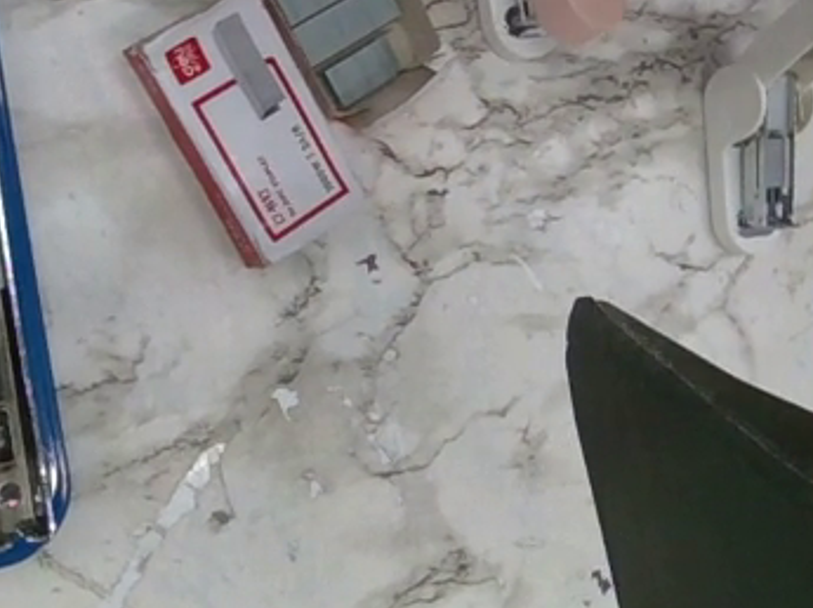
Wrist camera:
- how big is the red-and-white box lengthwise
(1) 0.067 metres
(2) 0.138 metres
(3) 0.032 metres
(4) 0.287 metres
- 1
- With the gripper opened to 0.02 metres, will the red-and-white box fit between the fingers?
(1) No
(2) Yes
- 1
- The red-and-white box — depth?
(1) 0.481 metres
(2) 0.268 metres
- 2
